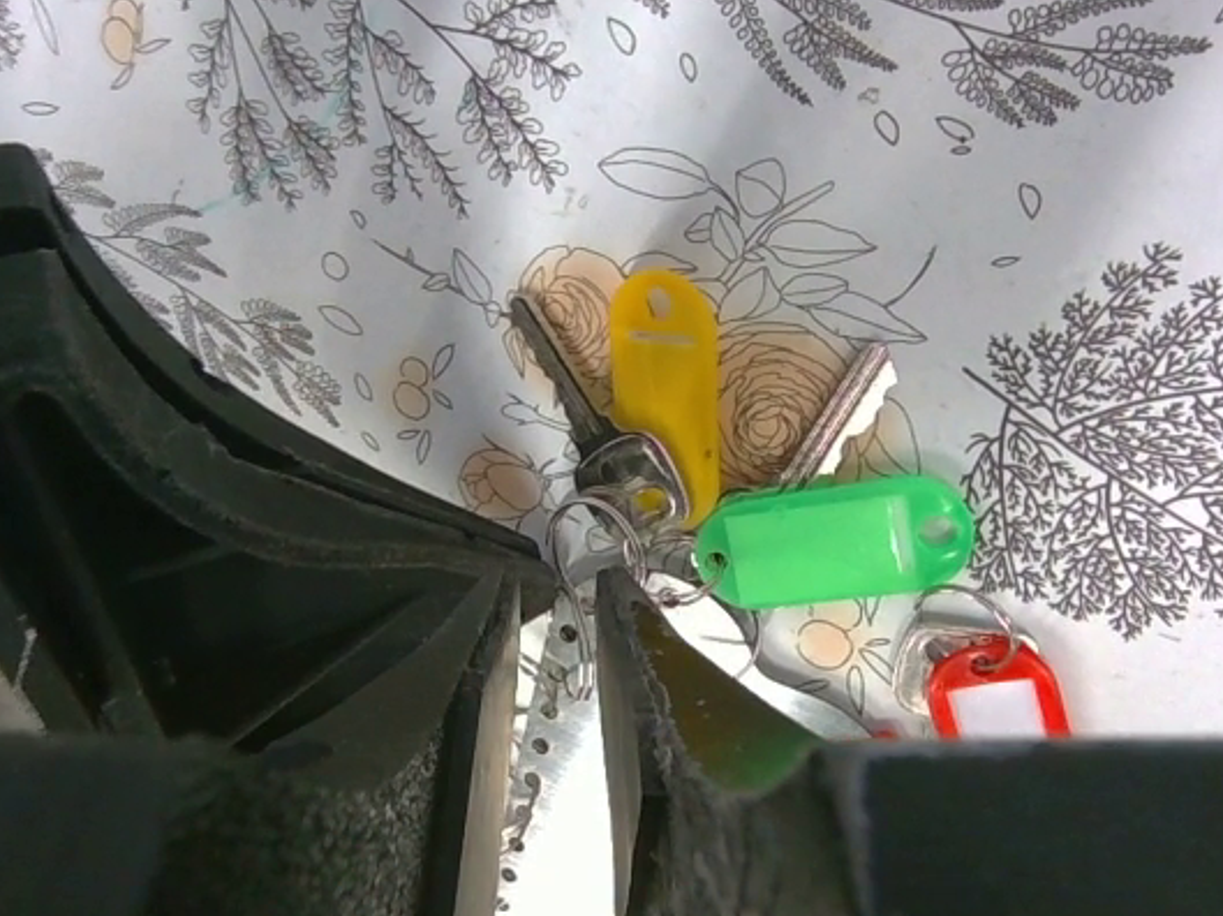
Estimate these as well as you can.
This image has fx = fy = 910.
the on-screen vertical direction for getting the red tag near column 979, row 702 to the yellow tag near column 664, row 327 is up
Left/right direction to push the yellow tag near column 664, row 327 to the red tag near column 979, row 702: right.
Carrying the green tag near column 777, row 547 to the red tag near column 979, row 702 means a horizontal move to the right in the frame.
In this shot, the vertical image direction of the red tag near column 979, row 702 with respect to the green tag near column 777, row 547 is down.
